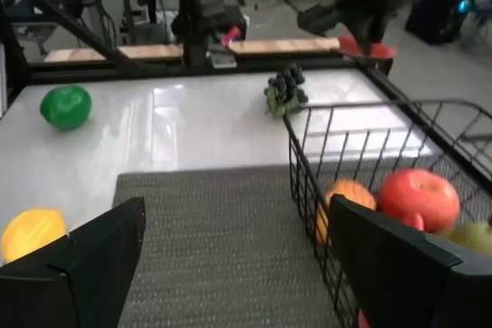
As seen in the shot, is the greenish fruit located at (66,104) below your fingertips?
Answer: No
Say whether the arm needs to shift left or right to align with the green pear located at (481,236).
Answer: right
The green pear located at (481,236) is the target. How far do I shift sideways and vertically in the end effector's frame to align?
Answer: Right 21.0 cm, down 8.6 cm
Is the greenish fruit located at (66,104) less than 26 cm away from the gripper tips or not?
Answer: No
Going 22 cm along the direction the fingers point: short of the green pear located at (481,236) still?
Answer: No
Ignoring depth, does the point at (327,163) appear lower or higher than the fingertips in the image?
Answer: Higher
